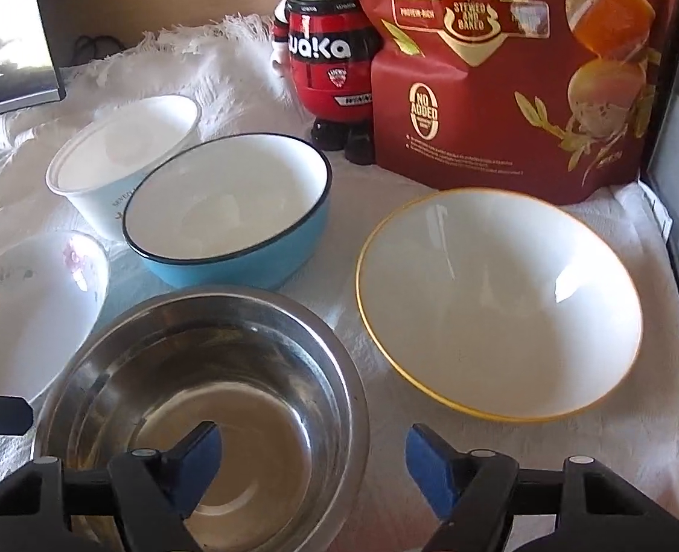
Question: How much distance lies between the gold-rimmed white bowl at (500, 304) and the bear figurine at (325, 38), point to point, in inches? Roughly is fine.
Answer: 9 in

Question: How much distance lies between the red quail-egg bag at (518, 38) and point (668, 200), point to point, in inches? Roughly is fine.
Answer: 7 in

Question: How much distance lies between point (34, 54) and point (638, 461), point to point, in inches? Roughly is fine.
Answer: 26 in

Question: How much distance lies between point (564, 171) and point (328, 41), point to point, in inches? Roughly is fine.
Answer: 8 in

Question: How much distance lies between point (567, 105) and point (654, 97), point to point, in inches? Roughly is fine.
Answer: 4 in

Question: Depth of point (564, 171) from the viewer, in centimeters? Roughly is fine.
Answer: 32 cm

